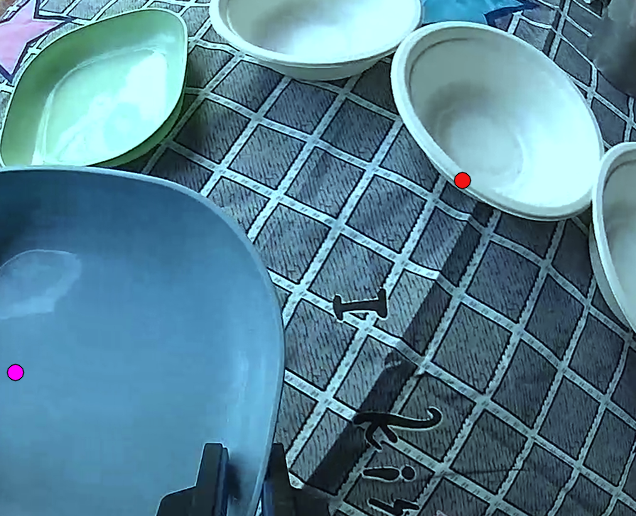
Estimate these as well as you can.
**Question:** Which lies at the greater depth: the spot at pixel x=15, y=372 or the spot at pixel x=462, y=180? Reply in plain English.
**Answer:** The spot at pixel x=462, y=180 lies farther out.

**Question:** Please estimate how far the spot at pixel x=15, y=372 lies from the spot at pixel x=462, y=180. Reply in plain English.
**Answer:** About 0.205 m.

